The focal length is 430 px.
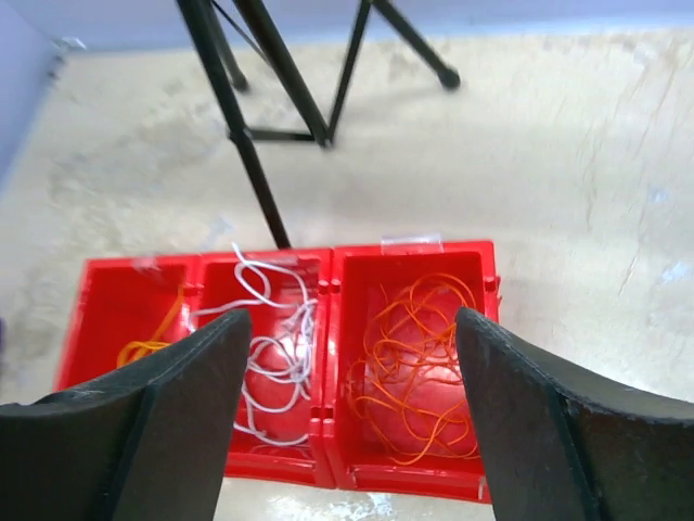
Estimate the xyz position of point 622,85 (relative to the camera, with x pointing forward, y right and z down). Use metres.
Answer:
(0.398, 0.252, -0.172)

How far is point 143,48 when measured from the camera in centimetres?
59.4

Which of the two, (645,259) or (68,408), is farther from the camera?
(645,259)

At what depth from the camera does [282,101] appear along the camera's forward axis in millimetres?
497

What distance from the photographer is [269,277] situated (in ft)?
1.205

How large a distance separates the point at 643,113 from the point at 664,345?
8.30 inches

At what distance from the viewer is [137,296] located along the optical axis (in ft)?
1.353

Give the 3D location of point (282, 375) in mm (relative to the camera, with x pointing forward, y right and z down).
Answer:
(385, -66, 97)

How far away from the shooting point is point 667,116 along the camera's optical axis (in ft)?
1.240

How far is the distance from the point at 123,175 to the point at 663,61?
596 mm

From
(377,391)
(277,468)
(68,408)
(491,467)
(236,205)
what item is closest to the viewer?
(68,408)

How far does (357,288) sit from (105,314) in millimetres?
230

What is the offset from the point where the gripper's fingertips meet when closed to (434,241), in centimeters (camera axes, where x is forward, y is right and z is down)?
(16.0, 5.8, -3.6)

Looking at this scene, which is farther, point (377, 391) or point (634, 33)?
point (634, 33)

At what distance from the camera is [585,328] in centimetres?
34.2

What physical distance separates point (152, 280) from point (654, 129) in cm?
47.0

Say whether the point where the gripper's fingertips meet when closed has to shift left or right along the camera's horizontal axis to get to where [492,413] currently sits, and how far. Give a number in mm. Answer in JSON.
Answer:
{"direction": "right", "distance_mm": 37}

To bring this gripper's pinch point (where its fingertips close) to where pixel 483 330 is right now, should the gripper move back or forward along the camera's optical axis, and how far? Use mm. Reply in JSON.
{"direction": "back", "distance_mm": 30}

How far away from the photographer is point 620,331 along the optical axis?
0.335 meters

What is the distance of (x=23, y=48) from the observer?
0.639 meters

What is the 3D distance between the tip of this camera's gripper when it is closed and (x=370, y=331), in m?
0.230

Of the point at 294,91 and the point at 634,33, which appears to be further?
the point at 634,33

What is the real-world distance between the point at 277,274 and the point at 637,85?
375 millimetres

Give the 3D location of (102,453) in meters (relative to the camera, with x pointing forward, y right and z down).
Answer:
(0.062, -0.037, 0.027)

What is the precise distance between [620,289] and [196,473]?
0.354 metres

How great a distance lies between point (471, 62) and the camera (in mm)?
448

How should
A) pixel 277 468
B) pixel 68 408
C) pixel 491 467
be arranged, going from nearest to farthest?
pixel 68 408 → pixel 491 467 → pixel 277 468
